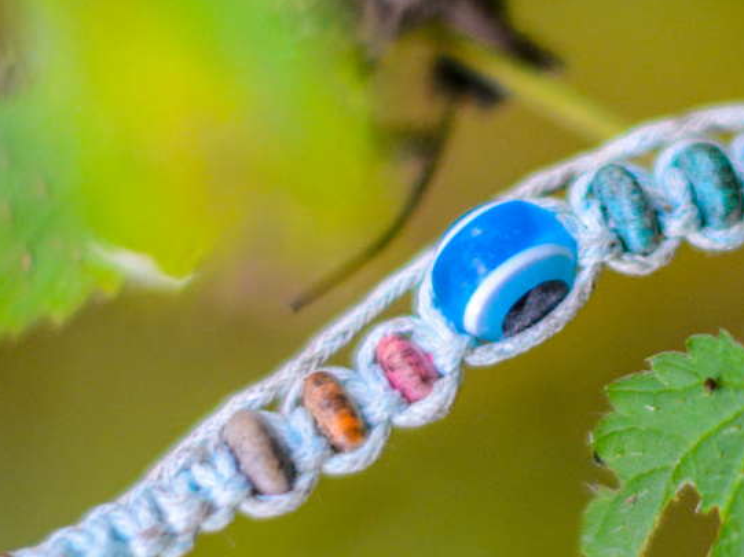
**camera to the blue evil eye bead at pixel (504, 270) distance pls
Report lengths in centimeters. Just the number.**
10.6

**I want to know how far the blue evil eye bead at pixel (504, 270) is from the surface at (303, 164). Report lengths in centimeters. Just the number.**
3.8

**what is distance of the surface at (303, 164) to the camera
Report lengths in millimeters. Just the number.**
70

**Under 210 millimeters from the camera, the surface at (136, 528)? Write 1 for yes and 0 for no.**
1

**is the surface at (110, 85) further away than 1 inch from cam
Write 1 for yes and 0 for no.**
1

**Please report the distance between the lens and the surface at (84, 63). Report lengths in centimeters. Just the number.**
6.7

